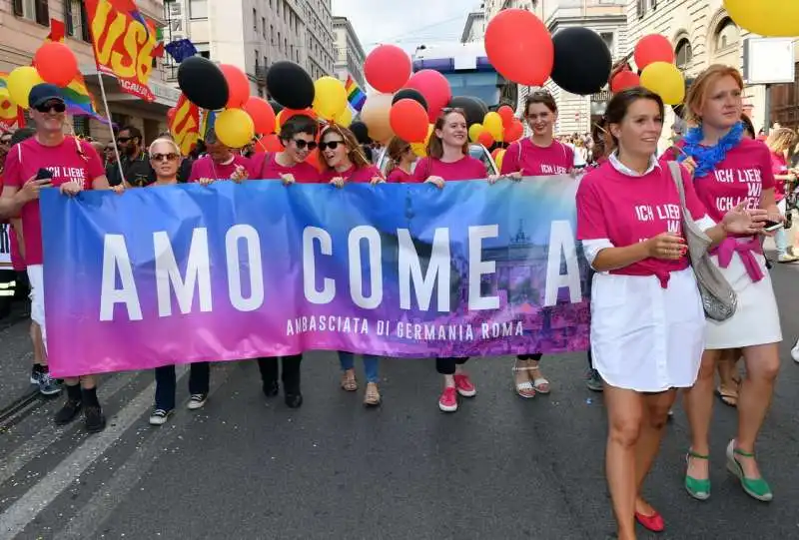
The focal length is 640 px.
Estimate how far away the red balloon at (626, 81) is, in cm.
486.3
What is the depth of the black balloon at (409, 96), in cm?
627.7
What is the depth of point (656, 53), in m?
4.887
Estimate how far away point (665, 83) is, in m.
4.285
